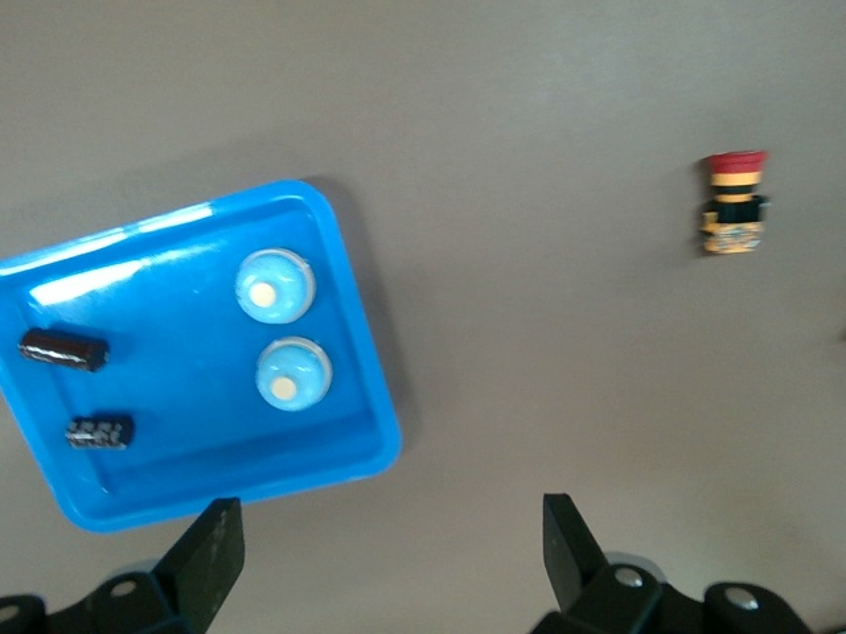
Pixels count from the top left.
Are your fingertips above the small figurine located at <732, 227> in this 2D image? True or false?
False.
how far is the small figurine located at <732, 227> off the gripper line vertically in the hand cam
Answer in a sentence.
To line the gripper up with the small figurine located at <732, 227> in its own frame, it must move 4.1 in up.
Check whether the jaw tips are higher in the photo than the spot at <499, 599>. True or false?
True.
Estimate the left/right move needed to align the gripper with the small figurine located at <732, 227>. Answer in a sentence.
Laterally, the small figurine located at <732, 227> lies away from the gripper tips by 10.0 in right.
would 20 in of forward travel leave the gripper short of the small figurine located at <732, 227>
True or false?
false
